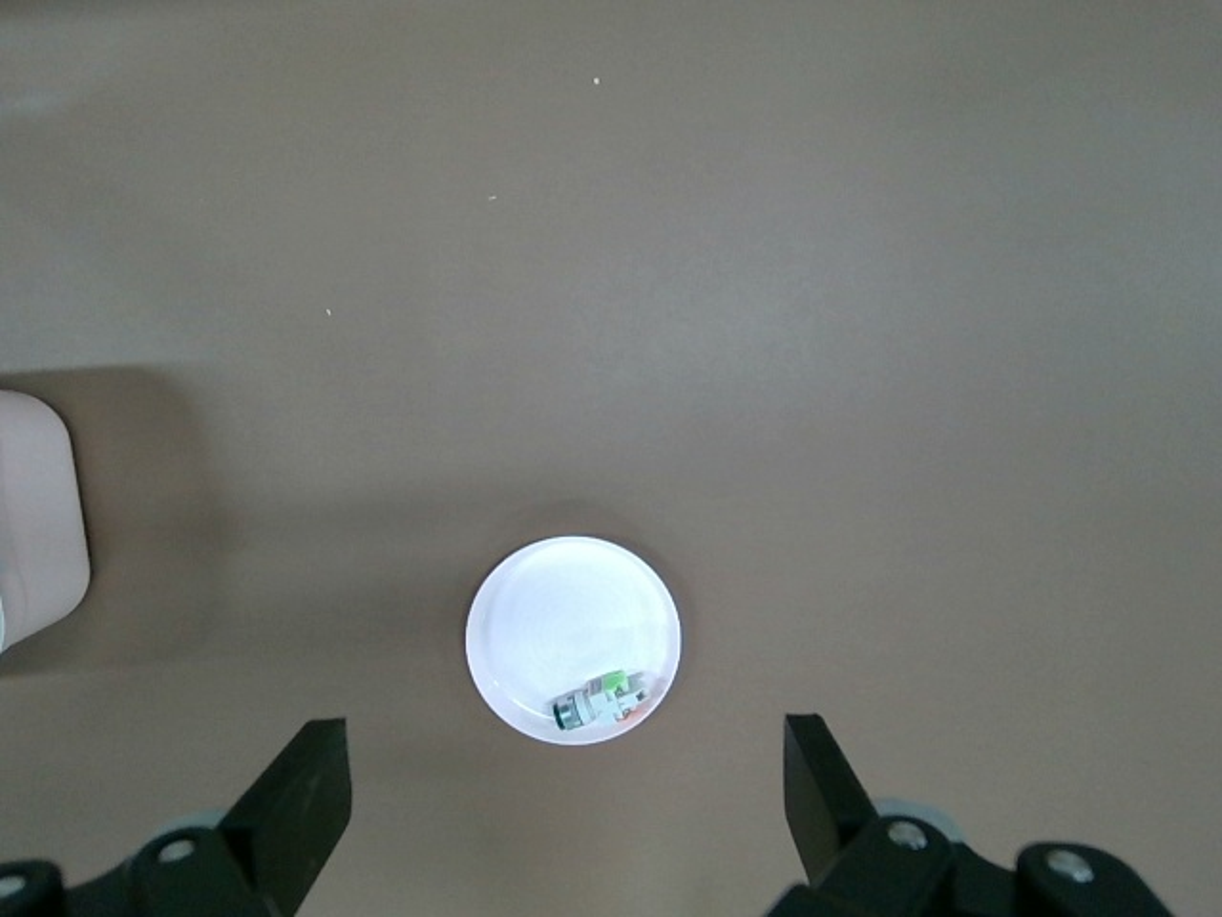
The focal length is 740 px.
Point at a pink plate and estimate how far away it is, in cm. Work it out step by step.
Position in the image: (526, 612)
Edges: (466, 641), (680, 641)
Apparent span = 680 - 466 = 214 px
Actual span ≈ 18.5 cm
Depth = focal length · actual span / apparent span = 740 · 18.5 / 214 = 64.0 cm
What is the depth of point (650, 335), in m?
0.63
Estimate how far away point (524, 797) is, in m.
0.66
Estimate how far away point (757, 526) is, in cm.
64.4
